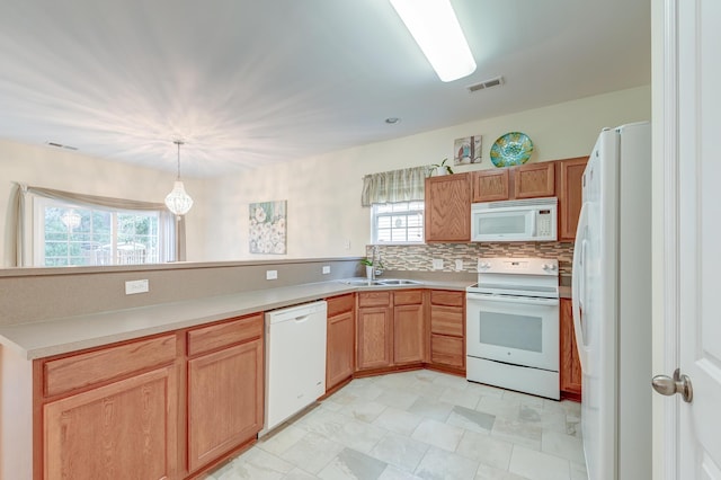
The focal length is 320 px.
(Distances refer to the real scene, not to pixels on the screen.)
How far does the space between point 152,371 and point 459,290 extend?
2.39 metres

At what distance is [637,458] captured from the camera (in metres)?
1.10

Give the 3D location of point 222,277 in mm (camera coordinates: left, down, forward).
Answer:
(1028, 281, 2352)

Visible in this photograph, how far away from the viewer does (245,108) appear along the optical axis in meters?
3.03

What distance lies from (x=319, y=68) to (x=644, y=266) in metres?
2.30

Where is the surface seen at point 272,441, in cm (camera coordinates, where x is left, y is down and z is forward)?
(55, 126, 198)

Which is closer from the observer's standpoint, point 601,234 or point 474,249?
point 601,234

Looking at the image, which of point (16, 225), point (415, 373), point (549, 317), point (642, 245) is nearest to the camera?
point (642, 245)

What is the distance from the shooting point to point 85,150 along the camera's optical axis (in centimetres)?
422

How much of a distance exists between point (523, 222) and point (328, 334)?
1936 millimetres

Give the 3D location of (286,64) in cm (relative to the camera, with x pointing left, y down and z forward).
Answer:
(55, -130, 234)

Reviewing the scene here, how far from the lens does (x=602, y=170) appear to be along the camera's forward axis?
3.82ft

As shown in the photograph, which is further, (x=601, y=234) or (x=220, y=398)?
(x=220, y=398)

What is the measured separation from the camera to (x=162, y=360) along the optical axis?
4.83ft

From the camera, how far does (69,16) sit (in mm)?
1816

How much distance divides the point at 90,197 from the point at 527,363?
576cm

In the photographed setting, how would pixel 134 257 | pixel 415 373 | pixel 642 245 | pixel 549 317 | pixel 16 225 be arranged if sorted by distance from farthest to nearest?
pixel 134 257 > pixel 16 225 > pixel 415 373 > pixel 549 317 > pixel 642 245

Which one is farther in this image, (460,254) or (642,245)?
(460,254)

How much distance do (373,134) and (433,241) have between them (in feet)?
4.88

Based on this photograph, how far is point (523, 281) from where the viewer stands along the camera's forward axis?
9.70 ft

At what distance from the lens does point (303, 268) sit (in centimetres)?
306

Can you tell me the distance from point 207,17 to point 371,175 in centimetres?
248

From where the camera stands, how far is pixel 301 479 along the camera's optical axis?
5.41 ft
